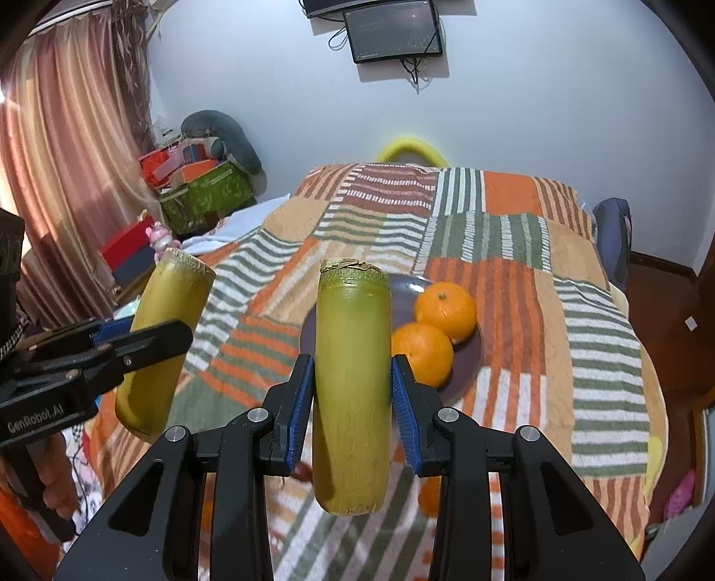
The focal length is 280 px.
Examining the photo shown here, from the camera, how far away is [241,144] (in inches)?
52.11

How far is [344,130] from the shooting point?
3.964ft

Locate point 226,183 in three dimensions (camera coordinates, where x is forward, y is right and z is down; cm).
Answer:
(140.7, -71.8, -65.6)

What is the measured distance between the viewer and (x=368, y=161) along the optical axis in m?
1.291

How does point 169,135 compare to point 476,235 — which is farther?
point 169,135

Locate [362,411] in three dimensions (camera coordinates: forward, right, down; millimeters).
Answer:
(97, 5, 43)

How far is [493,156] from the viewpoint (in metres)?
1.035

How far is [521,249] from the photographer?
348 mm

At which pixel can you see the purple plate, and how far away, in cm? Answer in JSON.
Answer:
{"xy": [464, 371], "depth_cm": 24.4}

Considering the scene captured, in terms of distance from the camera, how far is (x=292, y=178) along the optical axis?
1505 mm

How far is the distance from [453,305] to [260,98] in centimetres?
155.7

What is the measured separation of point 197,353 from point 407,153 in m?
1.237

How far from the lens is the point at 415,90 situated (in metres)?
0.958

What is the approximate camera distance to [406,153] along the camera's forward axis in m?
1.177

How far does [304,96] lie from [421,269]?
126.8 cm

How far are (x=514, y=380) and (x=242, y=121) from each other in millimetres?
1749

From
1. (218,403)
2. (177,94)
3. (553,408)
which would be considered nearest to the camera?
(553,408)

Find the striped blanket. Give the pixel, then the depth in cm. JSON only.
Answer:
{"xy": [513, 250], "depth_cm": 35.0}

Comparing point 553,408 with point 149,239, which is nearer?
point 553,408

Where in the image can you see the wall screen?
(393, 29)
